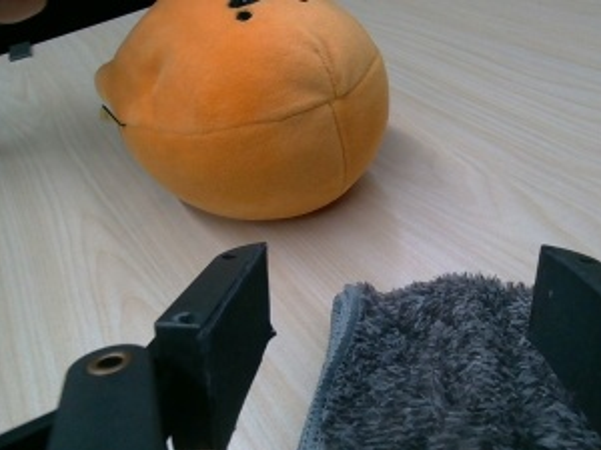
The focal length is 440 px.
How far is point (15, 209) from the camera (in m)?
0.270
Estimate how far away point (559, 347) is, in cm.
8.7
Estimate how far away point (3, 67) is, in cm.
44.7
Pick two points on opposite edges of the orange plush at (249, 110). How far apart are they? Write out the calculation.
Actual size ≈ 12.6 cm
Endpoints: (109, 110), (387, 110)
Size in the image = 387 − 109 = 278 px
